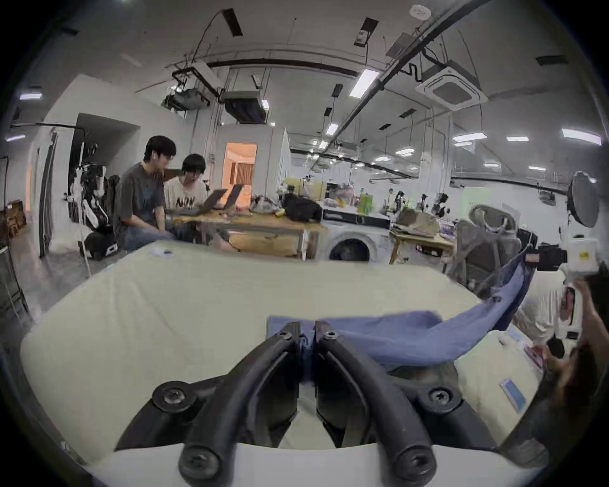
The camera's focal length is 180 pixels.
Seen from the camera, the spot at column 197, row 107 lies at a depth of 3.95 m.
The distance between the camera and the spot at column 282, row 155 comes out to 5.87 m.
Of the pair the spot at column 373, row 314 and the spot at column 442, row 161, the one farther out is the spot at column 442, row 161.
